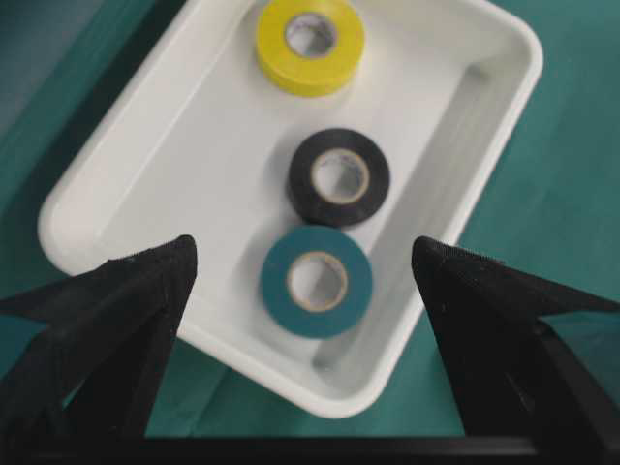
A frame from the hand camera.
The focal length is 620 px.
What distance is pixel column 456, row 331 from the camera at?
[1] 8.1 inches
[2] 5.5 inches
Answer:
[2]
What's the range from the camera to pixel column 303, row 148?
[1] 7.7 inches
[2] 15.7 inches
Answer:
[2]
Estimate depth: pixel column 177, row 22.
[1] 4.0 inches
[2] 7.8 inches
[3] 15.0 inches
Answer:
[3]
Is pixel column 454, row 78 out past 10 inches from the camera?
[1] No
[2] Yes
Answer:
[2]
